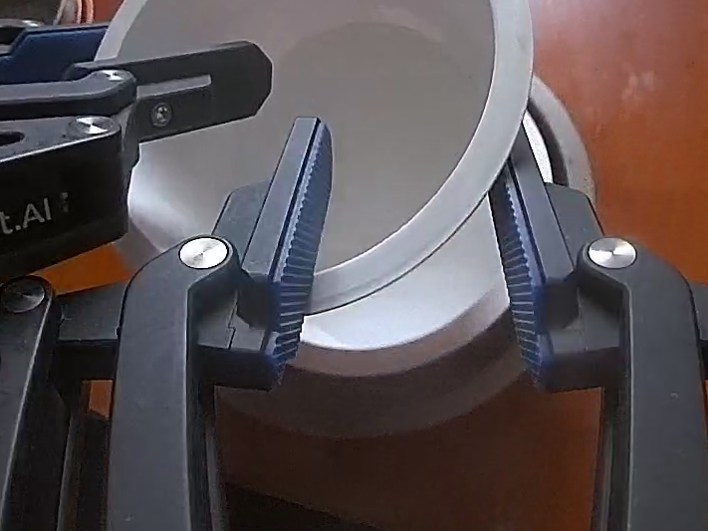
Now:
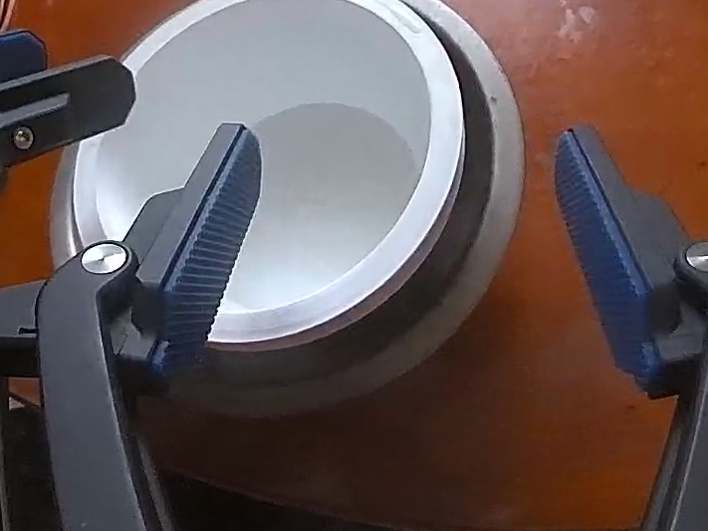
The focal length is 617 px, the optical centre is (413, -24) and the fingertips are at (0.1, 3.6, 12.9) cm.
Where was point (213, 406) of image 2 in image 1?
[272, 416]
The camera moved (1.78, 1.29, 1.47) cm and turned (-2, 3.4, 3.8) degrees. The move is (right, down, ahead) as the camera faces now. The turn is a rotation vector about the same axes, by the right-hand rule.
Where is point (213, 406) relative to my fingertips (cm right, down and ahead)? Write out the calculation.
In image 1: (272, 416)
Lens distortion: too large to triangulate
Depth ≈ 11.4 cm
Right of the camera ≈ -4.7 cm
Down from the camera ≈ 10.2 cm
From the fingertips = (right, down, depth) − fingertips = (-4.7, 10.2, 11.4) − (0.1, 3.6, 12.9) = (-4.8, 6.6, -1.5) cm
Between the fingers? no
